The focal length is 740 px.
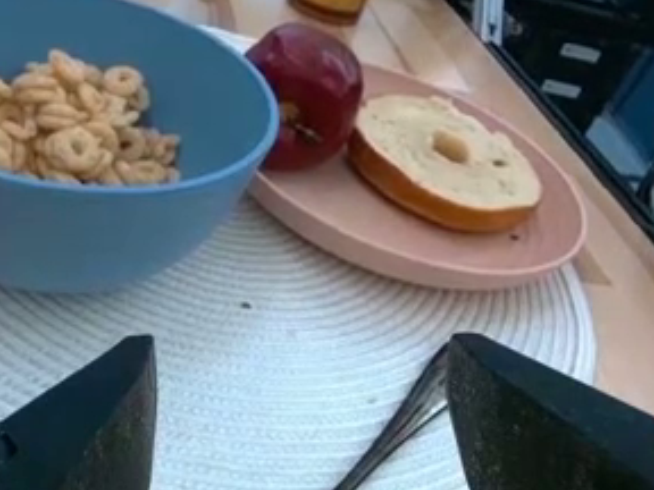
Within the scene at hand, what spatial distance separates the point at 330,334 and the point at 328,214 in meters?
0.075

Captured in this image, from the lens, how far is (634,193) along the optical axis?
479mm

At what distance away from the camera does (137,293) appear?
0.897 ft

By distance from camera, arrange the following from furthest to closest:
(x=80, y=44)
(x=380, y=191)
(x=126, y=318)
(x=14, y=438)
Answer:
(x=380, y=191)
(x=80, y=44)
(x=126, y=318)
(x=14, y=438)

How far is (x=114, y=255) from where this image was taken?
0.224 meters

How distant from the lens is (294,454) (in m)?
0.241

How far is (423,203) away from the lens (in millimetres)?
359

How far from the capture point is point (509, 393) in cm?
9.0

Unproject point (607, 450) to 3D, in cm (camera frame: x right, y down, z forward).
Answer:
(2.6, 1.9, 7.3)

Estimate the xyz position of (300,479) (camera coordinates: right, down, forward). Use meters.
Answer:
(-0.009, 0.074, 0.234)

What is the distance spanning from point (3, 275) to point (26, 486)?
7.13 inches

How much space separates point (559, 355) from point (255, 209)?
14.7 centimetres

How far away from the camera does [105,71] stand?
0.313 metres

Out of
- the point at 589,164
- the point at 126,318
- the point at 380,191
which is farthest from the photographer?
the point at 589,164

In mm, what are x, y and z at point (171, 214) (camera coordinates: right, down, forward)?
(-48, -9, 222)

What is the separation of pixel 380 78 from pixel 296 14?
0.134m

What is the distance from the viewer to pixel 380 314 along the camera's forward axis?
311 millimetres

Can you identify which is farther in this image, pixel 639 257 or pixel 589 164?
pixel 589 164

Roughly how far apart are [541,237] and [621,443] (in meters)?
0.315

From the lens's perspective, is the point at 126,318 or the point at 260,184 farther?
the point at 260,184

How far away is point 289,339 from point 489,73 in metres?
0.382

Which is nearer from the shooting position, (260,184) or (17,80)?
(17,80)

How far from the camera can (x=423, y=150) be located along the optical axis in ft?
1.266
